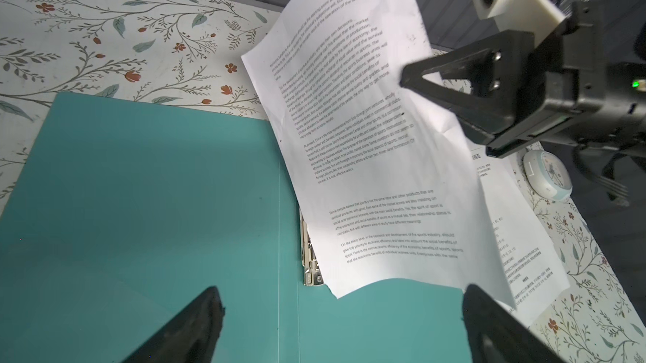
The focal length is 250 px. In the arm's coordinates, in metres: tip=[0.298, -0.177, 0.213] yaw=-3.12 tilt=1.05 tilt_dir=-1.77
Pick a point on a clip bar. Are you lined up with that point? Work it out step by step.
Clip bar: pixel (309, 255)
Spot straight below the gripper: (269, 313)
Gap right in the image: about 0.037 m
Gap up in the image: about 0.054 m
Image right, in the arm's axes = (cos(yaw), sin(yaw)) = (cos(-3.12), sin(-3.12)) = (-1.000, -0.022)
Image up, in the arm's axes = (-sin(yaw), cos(yaw)) = (0.022, -1.000)
Move = gap right * image right + gap up * image up = 0.037 * (-1.000, -0.022) + 0.054 * (0.022, -1.000) = (-0.036, -0.055) m
Target = tip + move = (0.298, -0.177) + (-0.036, -0.055) = (0.262, -0.232) m
Length of the move = sqrt((-0.036)^2 + (-0.055)^2) = 0.066 m
Lined up (within 0.02 m)? 0.066 >= 0.02, so no
